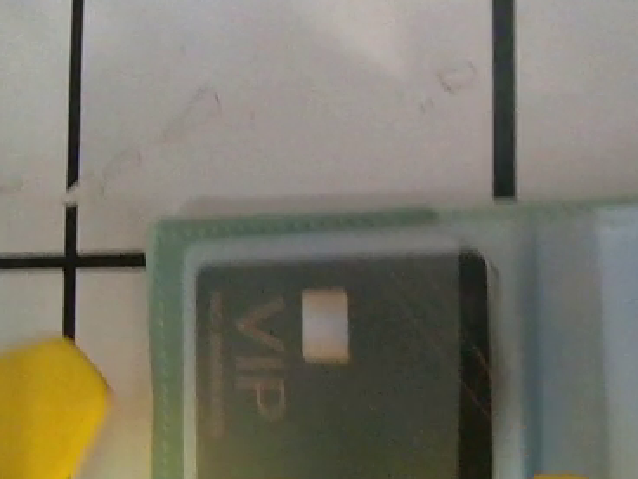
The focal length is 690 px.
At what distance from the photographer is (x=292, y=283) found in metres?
0.115

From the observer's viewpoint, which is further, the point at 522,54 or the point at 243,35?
the point at 243,35

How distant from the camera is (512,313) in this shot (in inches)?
3.88

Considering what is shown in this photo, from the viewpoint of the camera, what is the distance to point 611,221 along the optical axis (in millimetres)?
101

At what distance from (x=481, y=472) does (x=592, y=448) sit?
0.64 inches

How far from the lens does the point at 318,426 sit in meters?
0.109

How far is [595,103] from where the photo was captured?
0.104m

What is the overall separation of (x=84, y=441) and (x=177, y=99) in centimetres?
7.0

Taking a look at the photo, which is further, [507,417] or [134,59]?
[134,59]

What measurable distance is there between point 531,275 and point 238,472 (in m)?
0.059

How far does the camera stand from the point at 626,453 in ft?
0.290

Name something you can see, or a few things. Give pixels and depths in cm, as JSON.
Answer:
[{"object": "grey card marked VIP", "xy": [344, 398], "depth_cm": 10.8}]

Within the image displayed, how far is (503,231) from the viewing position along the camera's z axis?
10.7 centimetres

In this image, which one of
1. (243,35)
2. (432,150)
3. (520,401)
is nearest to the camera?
(520,401)

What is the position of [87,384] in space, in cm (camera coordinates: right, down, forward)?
(-4.0, 2.5, 12.3)

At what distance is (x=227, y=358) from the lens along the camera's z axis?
4.68 inches

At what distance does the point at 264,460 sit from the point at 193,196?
0.185 feet

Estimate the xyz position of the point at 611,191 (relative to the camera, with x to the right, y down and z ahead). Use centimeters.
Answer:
(4.5, -0.7, 10.1)
